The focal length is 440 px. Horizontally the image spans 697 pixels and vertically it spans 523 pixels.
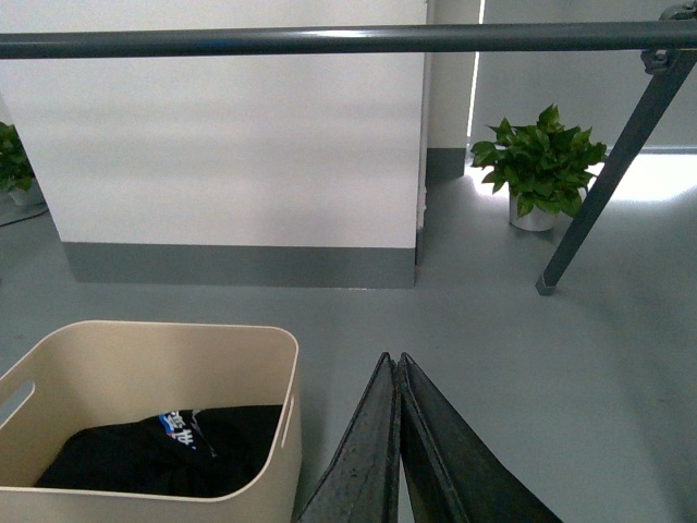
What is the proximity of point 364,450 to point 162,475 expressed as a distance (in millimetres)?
607

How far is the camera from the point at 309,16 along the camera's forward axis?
741 mm

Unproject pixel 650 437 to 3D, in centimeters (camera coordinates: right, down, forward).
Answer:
(49.3, 28.0, 70.3)

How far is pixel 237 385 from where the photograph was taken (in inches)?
25.54

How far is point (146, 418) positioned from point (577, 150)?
4.127 ft

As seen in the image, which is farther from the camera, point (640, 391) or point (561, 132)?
point (561, 132)

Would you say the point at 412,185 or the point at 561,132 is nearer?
the point at 412,185

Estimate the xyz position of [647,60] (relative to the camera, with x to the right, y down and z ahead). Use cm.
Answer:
(41.5, -28.7, 59.9)

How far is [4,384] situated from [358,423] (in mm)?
633

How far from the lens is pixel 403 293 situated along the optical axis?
107.0 centimetres

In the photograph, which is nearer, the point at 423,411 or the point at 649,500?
the point at 423,411

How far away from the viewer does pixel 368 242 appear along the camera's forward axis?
1.006 meters

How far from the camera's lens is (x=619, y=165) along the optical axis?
0.714 meters

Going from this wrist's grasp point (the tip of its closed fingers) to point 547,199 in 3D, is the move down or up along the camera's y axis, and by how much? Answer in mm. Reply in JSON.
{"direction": "up", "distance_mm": 208}

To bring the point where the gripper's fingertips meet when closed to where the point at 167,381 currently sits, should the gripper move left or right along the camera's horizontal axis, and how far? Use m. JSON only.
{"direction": "left", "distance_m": 0.286}

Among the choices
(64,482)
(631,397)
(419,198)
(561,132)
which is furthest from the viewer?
(561,132)

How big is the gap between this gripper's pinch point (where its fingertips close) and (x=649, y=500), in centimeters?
73.6

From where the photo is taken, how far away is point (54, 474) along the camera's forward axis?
57.6cm

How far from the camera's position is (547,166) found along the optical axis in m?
1.196

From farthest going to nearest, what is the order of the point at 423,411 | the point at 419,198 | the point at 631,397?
the point at 419,198 → the point at 631,397 → the point at 423,411

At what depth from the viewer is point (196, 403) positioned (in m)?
0.677

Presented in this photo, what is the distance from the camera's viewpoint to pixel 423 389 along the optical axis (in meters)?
0.082

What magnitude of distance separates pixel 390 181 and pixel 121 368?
60.8 cm

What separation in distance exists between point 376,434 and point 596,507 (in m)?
0.711

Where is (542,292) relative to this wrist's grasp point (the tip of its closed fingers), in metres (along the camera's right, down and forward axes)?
(0.462, 0.040, 0.949)

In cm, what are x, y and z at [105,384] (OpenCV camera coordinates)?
(-37.4, 18.0, 65.9)

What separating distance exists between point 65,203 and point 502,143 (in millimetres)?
1191
